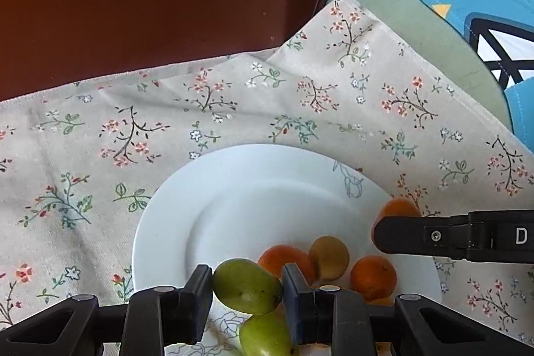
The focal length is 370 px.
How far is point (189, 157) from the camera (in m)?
0.28
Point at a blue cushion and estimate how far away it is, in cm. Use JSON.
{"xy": [498, 4], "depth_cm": 24.4}
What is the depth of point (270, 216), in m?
0.26
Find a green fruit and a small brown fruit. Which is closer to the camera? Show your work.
Green fruit: pixel (247, 287), depth ≈ 14.7 cm
Small brown fruit: pixel (327, 258), depth ≈ 21.8 cm
Depths: 14.7 < 21.8
Closer: green fruit
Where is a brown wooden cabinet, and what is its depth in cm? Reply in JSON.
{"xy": [90, 4], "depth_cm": 24.0}
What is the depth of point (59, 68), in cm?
26.6
